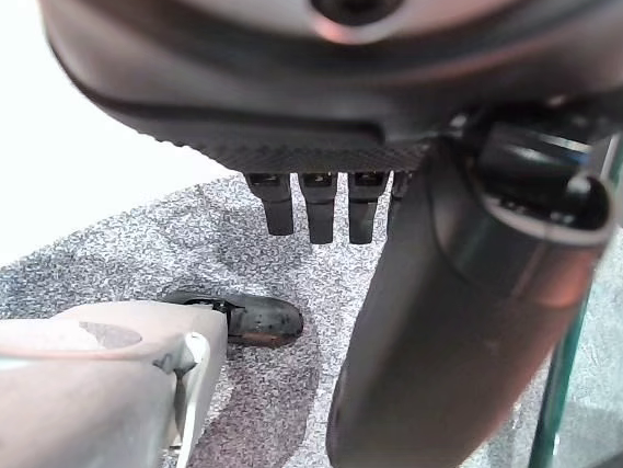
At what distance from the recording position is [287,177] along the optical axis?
13.5 cm

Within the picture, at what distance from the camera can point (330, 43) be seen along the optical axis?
51 mm

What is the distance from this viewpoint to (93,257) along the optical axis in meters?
0.425

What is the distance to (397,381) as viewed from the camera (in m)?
0.063

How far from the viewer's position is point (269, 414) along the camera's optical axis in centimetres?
44.0

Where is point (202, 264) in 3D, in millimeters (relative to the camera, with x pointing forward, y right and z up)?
(446, -143, -42)

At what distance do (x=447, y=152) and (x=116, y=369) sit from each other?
13.8 centimetres

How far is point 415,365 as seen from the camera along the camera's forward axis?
60 mm

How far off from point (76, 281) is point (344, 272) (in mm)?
339

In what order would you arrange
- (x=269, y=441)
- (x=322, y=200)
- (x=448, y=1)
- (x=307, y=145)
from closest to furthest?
(x=448, y=1) → (x=307, y=145) → (x=322, y=200) → (x=269, y=441)

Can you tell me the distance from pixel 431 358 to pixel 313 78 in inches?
2.06

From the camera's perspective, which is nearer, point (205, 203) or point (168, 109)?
point (168, 109)

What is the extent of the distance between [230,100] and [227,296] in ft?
1.311

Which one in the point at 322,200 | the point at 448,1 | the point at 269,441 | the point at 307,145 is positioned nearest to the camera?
the point at 448,1

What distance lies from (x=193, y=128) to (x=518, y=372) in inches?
2.97

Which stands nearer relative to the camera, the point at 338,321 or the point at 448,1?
the point at 448,1

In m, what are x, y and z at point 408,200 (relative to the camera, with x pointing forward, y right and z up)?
(0.061, 0.018, 0.006)

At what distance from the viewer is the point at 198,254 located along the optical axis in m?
0.447

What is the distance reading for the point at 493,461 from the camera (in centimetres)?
49.5

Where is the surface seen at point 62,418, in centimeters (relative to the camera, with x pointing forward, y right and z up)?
(9.3, -6.9, -5.1)

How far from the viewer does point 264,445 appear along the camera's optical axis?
17.05 inches

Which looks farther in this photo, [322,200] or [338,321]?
[338,321]

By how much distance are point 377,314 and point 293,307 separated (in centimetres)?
40.5
